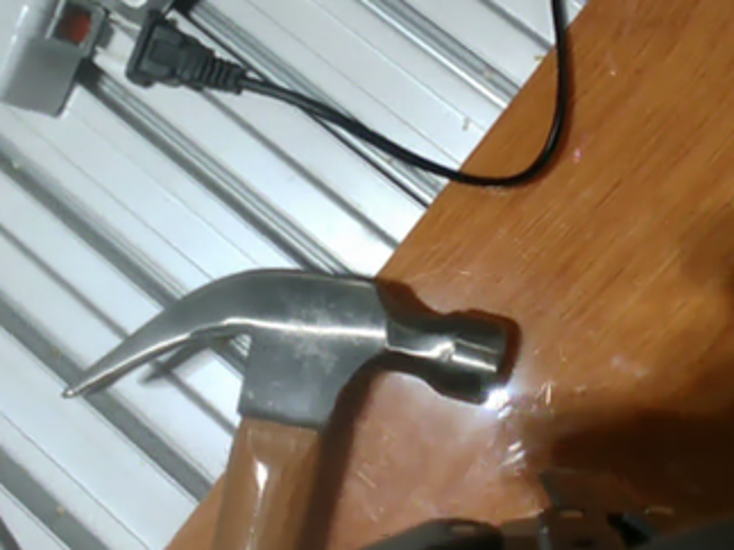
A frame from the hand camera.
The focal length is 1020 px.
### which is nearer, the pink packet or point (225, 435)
no pink packet visible

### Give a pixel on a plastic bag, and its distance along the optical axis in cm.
not in frame

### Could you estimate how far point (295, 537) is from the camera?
32.6 cm

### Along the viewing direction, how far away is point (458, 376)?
32.9 cm

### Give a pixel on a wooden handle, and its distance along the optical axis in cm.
(266, 503), 32.3 cm

